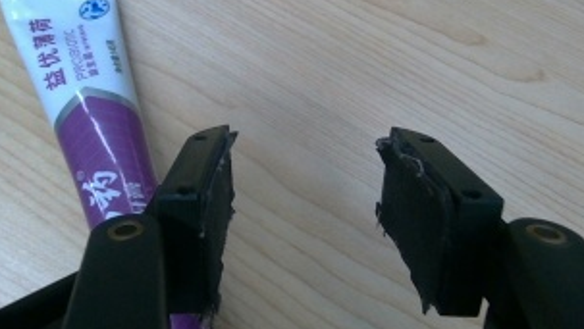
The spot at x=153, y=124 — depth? The distance between the lens and the spot at x=153, y=124 is 6.9 in.
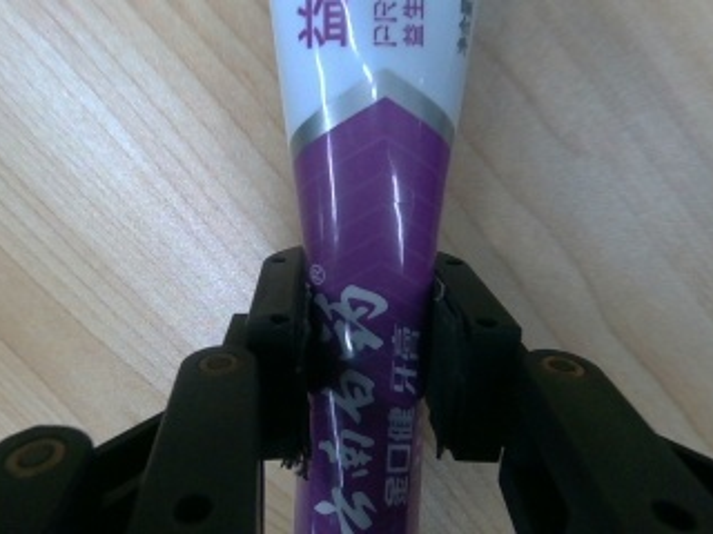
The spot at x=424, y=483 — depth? The distance between the lens and the spot at x=424, y=483 is 5.3 in.
